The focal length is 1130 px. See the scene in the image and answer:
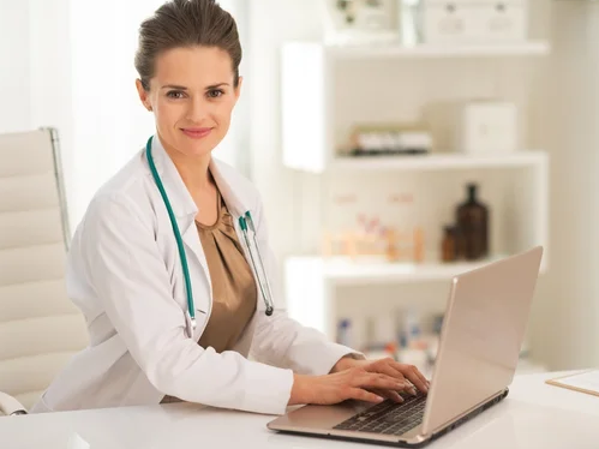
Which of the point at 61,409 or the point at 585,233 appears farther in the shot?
the point at 585,233

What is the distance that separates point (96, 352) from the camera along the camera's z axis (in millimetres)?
2044

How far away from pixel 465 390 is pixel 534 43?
2.16 meters

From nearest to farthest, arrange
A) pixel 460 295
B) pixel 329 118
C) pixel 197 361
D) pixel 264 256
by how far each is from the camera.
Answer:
pixel 460 295 → pixel 197 361 → pixel 264 256 → pixel 329 118

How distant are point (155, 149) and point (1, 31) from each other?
4.85 ft

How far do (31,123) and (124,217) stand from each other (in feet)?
5.32

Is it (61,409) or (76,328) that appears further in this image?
(76,328)

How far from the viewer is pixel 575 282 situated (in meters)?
4.02

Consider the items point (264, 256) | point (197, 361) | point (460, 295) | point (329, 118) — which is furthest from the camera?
point (329, 118)

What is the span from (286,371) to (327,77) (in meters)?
1.74

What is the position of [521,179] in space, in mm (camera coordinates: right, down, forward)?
(783, -159, 3956)

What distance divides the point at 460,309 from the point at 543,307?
2637 millimetres

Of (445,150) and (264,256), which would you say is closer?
(264,256)

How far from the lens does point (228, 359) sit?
6.02 ft

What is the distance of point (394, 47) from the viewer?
3.52 meters

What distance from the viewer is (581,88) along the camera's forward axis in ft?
12.9

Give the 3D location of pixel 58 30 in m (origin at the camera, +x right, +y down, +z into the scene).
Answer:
(-0.73, -0.59, 3.42)

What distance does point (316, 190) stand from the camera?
12.5 feet

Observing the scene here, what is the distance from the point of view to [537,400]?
6.10ft

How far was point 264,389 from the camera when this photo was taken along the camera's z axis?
1791 millimetres

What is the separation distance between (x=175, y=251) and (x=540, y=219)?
200 centimetres

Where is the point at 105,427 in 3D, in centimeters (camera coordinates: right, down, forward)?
(-30, 31, 173)

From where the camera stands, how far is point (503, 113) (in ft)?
12.0
